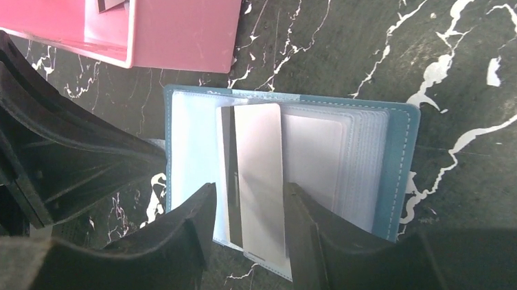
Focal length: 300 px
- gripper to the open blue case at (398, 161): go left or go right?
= right
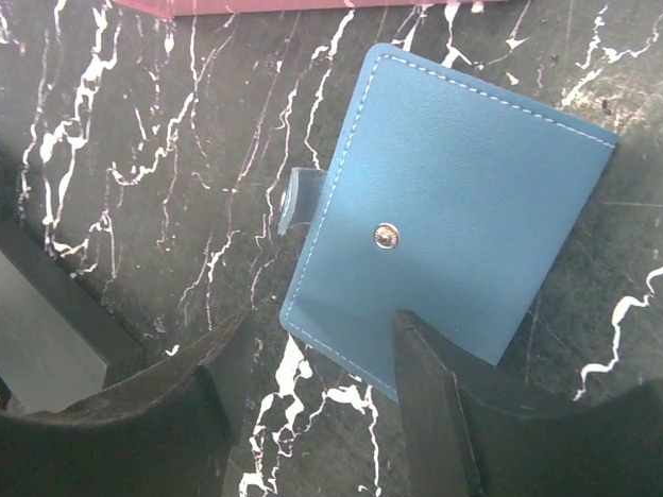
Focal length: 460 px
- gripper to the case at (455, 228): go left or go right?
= right
